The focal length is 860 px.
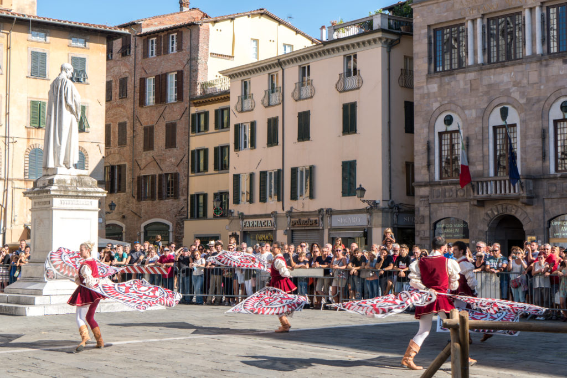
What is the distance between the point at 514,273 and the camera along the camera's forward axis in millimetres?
20656

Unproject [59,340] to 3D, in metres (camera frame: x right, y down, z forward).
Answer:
(-3.90, 2.63, 15.04)

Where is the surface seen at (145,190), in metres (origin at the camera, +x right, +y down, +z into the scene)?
(-8.92, 0.07, 56.03)

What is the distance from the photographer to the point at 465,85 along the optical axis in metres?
36.6

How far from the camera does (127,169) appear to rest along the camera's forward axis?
187 ft

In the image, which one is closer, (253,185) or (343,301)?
(343,301)

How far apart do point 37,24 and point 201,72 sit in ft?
34.4

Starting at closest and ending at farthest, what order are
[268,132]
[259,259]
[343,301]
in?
[259,259]
[343,301]
[268,132]

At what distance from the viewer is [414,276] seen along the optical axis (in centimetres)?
1272

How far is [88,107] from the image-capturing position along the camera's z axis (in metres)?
48.7

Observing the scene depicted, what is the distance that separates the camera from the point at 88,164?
4878 cm

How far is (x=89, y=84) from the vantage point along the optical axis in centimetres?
4903

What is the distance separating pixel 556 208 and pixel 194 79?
26647 millimetres

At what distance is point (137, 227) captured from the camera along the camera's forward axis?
5597 cm

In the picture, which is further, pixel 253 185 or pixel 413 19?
pixel 253 185

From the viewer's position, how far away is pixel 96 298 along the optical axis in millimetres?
13898

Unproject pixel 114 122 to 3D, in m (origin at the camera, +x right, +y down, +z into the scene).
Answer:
(-11.35, -4.47, 58.19)

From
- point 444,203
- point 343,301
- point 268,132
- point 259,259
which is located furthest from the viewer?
point 268,132

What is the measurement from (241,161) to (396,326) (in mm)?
31708

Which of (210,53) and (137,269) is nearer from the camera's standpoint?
(137,269)

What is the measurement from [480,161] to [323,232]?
33.8 ft

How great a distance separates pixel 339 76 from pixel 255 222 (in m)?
9.87

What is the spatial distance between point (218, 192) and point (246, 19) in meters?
11.8
